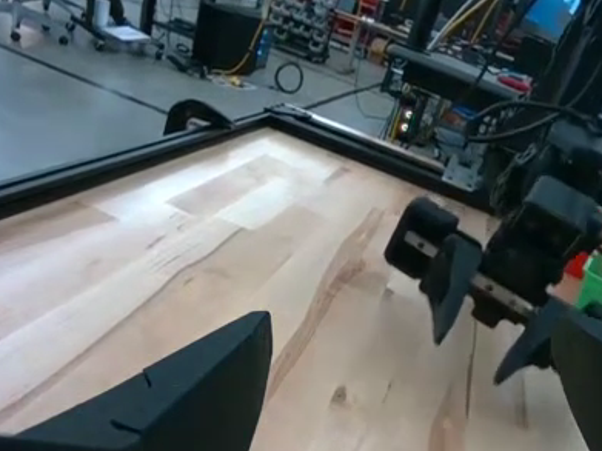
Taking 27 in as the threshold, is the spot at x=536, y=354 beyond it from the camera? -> no
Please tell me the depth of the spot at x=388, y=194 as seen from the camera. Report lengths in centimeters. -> ~66.1 cm
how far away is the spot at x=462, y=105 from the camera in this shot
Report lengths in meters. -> ~1.054 m
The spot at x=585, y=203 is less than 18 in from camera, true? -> yes
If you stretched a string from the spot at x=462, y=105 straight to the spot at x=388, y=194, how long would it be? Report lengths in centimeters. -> ~50.7 cm
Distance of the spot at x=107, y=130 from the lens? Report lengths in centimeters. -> ~283.2 cm
